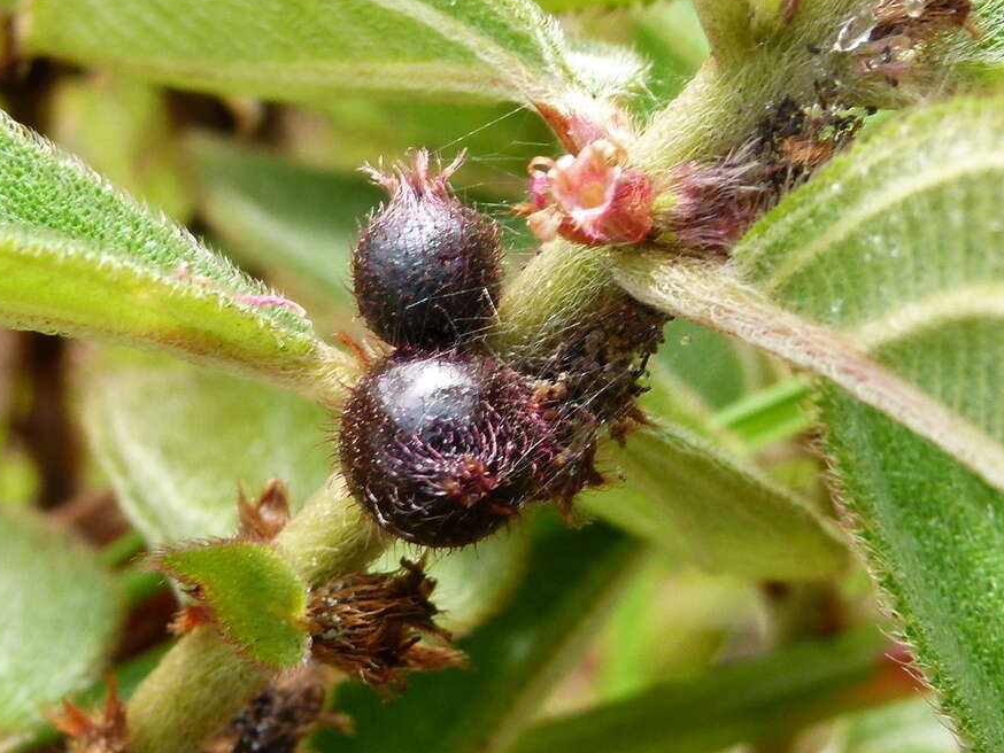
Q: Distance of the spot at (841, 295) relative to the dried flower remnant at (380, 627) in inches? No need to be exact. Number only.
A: 1
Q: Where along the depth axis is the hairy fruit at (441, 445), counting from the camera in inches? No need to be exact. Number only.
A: 4
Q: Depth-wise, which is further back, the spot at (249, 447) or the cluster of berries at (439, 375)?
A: spot at (249, 447)
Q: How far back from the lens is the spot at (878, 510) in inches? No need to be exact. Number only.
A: 5
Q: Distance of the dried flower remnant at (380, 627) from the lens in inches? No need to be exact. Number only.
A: 5
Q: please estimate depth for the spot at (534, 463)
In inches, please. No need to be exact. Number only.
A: 4
